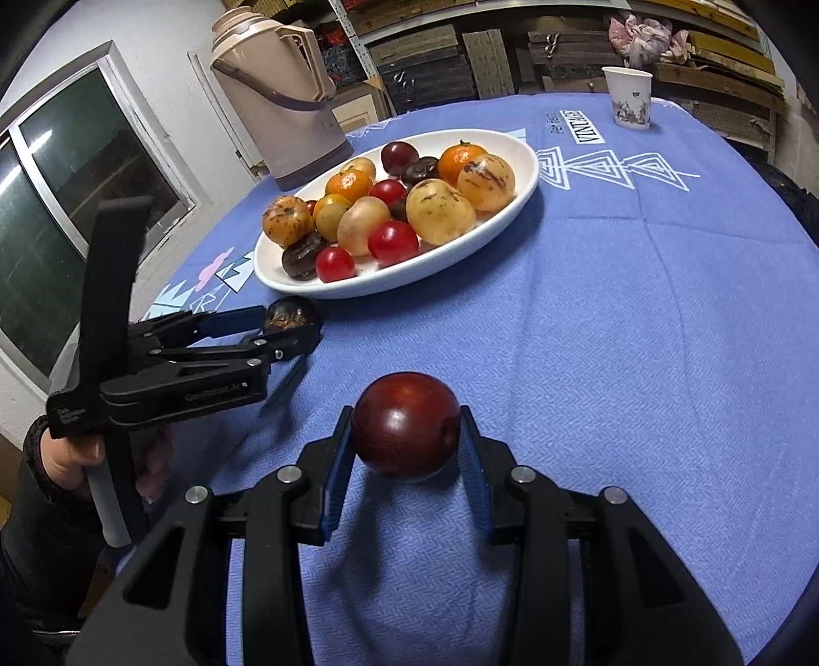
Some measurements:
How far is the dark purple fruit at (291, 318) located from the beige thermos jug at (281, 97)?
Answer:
0.39 metres.
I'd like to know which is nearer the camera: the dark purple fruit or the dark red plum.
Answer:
The dark red plum.
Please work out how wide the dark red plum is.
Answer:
0.04 metres.
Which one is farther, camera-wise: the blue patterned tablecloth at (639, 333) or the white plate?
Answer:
The white plate.
